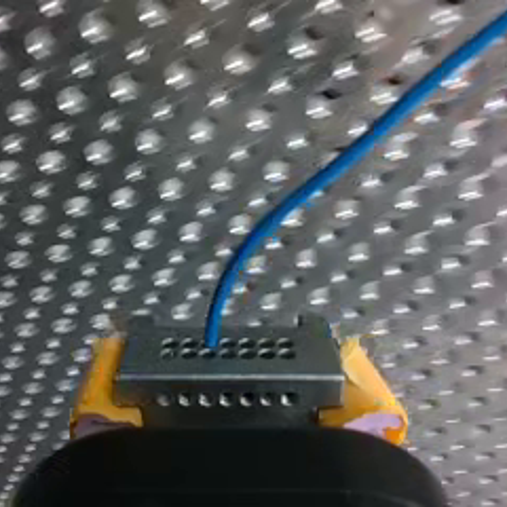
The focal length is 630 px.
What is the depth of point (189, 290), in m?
0.261
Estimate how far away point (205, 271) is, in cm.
25.3
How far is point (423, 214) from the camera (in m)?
0.217
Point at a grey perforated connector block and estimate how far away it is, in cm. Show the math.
Pixel: (258, 381)
Edges: (119, 370), (341, 370)
Size in the image = 341 − 119 = 222 px
Physical size ≈ 4.3 cm
Depth = focal length × physical size / size in the image = 630 × 4.3 / 222 = 12.2 cm
